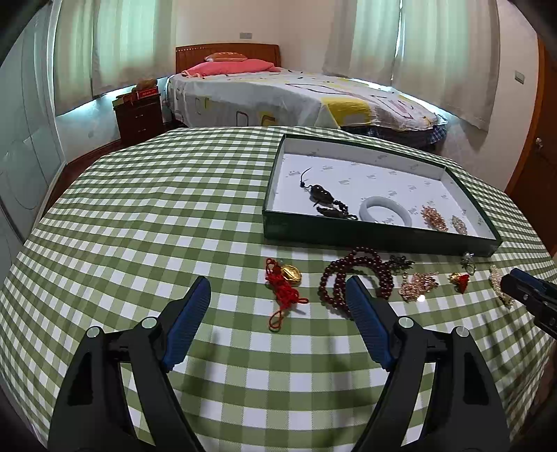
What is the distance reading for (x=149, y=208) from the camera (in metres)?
0.235

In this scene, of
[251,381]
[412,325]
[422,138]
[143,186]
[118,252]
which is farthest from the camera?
[422,138]

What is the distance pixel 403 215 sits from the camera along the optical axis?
239 millimetres

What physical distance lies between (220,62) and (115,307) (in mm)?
2231

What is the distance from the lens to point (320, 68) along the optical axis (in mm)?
1889

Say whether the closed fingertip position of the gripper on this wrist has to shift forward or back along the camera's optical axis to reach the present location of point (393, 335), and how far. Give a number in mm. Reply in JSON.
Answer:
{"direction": "back", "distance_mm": 66}

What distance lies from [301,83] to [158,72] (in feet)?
5.742

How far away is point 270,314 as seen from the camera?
0.152 m

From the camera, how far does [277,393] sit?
10.8 cm

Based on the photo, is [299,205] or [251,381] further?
[299,205]

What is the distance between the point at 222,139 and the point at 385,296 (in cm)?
39.1

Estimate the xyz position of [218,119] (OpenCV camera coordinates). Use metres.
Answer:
(-0.307, -0.531, 0.963)

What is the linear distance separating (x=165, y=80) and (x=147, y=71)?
0.245m

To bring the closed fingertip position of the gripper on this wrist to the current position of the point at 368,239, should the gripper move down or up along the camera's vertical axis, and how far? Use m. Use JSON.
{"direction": "up", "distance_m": 0.021}

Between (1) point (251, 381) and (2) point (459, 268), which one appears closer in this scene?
(1) point (251, 381)

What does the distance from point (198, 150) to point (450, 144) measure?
1.825 meters

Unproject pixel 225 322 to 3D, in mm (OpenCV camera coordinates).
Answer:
(-40, 73, 145)

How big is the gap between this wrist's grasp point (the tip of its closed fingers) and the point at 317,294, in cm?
5.3

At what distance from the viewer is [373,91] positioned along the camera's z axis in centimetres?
113.3

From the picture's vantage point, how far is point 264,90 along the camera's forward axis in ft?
2.092

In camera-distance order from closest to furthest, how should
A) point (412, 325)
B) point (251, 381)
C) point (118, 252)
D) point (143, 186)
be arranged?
point (412, 325)
point (251, 381)
point (118, 252)
point (143, 186)

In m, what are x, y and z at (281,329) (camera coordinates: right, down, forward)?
(0.002, 0.076, 0.144)

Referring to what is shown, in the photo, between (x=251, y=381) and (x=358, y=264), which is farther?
(x=358, y=264)

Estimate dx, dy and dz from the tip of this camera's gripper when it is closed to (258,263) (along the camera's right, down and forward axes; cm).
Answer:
(-1.8, 0.0, 5.7)

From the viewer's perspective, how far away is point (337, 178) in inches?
11.85

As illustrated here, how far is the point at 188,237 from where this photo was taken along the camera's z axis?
0.205m

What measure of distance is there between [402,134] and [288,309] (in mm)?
1003
